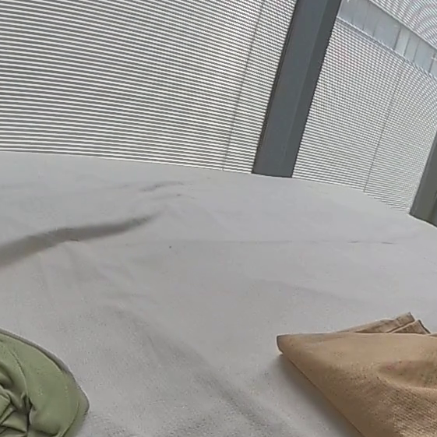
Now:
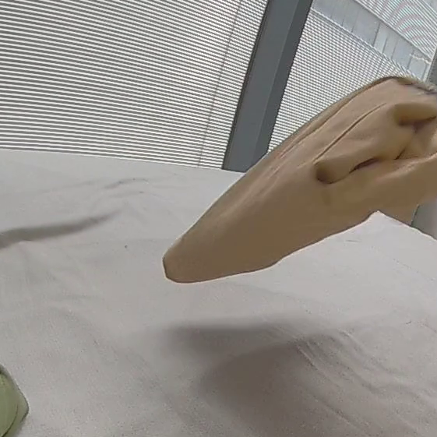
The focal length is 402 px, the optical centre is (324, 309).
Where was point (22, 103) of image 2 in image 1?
[55, 108]
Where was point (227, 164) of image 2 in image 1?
[257, 169]
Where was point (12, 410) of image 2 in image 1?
[74, 406]
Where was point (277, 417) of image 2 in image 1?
[336, 414]
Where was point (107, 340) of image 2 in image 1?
[162, 337]
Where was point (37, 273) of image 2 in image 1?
[85, 272]
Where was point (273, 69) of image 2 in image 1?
[302, 73]
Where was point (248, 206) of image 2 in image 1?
moved
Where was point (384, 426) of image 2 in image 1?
out of view
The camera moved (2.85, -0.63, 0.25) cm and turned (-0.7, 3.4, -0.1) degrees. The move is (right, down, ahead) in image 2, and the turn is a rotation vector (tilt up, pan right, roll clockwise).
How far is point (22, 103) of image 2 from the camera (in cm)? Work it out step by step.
Same point in image 1: (55, 108)
Lens distortion: too large to triangulate
Estimated depth: about 85.0 cm
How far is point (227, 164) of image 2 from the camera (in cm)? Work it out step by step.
Same point in image 1: (257, 169)
Lens distortion: too large to triangulate
Estimated depth: about 150.4 cm
